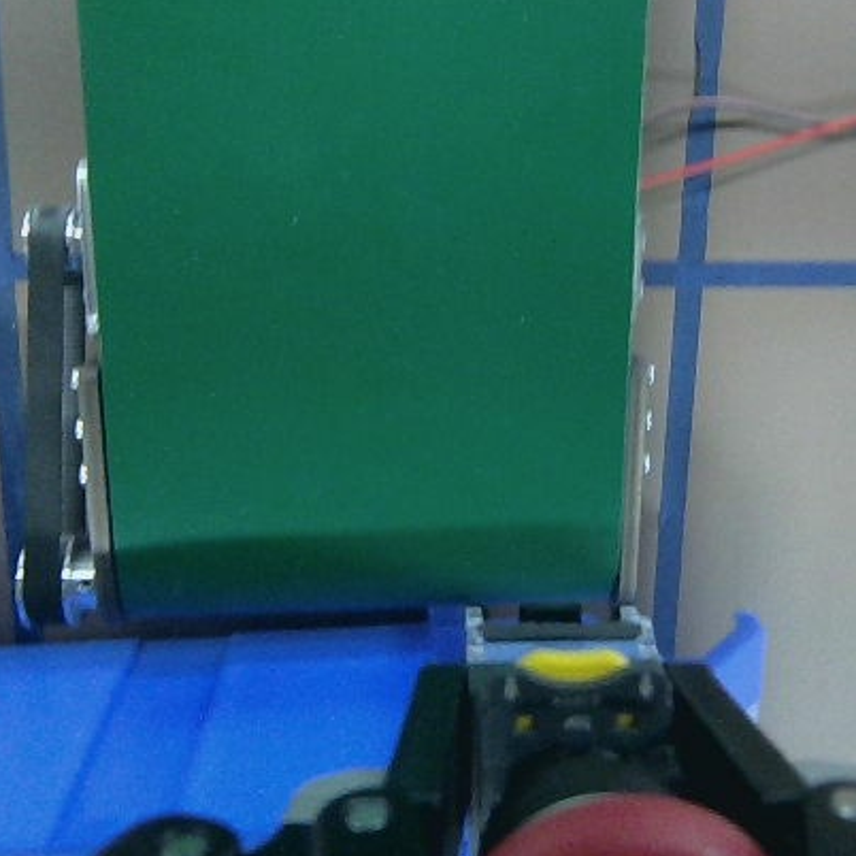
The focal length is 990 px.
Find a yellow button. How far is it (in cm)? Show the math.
Position in the image: (552, 665)
Edges: (520, 667), (627, 667)
Size in the image = 627 - 520 = 107 px
True size ≈ 1.5 cm
Distance from the camera = focal length · true size / size in the image = 990 · 1.5 / 107 = 13.9 cm
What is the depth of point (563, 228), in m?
0.272
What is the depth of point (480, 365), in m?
0.276
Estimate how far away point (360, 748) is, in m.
0.305
